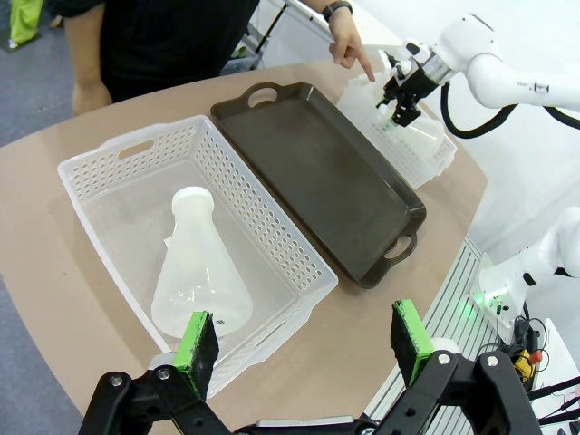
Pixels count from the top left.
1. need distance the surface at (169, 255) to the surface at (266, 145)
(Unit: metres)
About 0.295 metres
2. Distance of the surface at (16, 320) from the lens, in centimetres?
About 88.5 centimetres
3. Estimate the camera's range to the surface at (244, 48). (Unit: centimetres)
About 208.1 centimetres
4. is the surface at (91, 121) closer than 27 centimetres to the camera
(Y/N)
N
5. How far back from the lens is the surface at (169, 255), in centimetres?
About 32.4 centimetres
